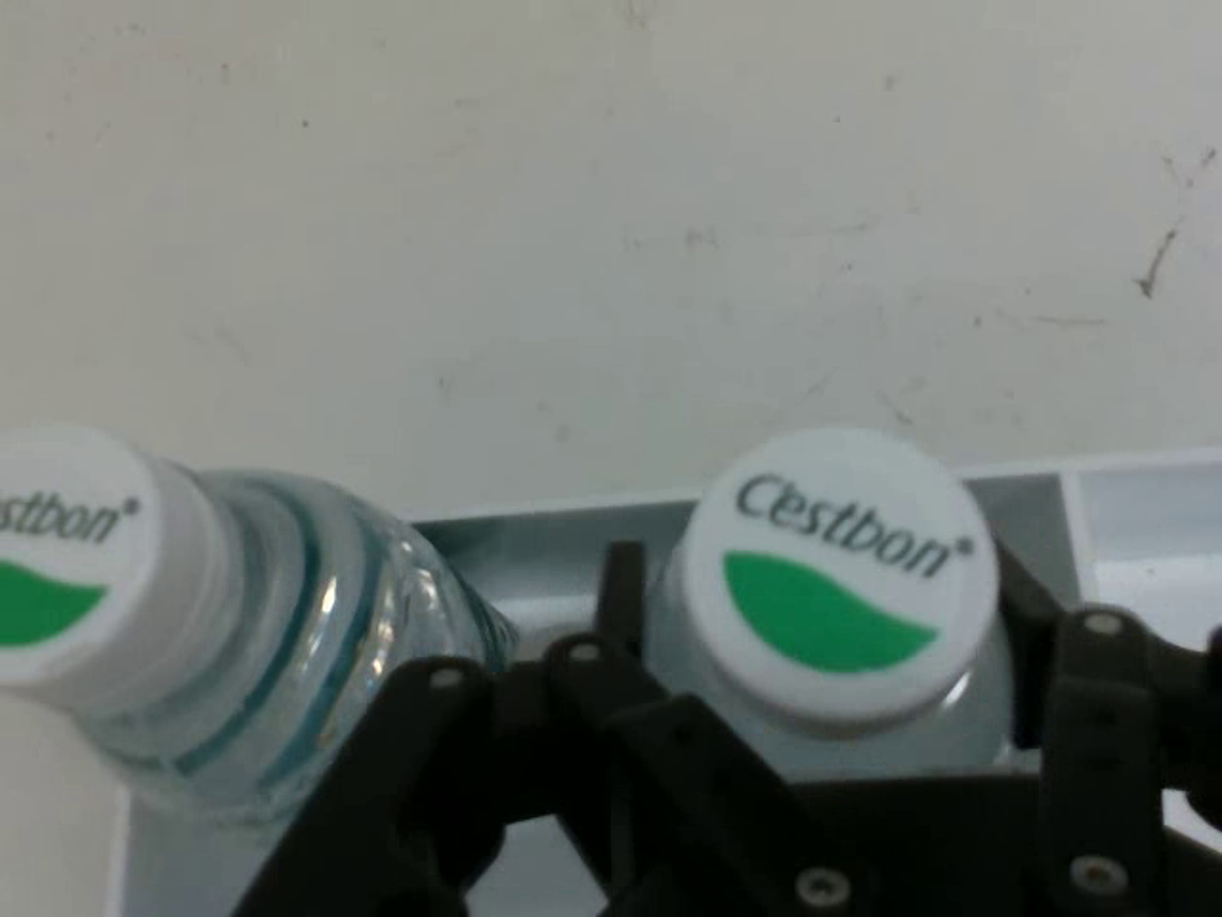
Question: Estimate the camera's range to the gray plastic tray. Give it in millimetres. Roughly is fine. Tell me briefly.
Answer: Around 272 millimeters.

